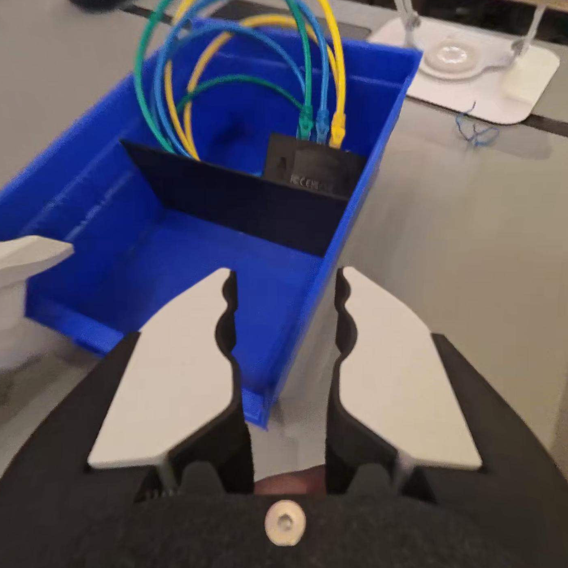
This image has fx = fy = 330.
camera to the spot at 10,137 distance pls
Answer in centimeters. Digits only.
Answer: 41.8
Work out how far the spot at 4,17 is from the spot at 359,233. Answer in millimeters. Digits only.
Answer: 761
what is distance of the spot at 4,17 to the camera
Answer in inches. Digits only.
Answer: 23.8
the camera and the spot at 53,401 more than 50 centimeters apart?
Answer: No.
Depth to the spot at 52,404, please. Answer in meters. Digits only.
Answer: 0.245
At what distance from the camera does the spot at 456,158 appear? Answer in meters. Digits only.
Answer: 0.343
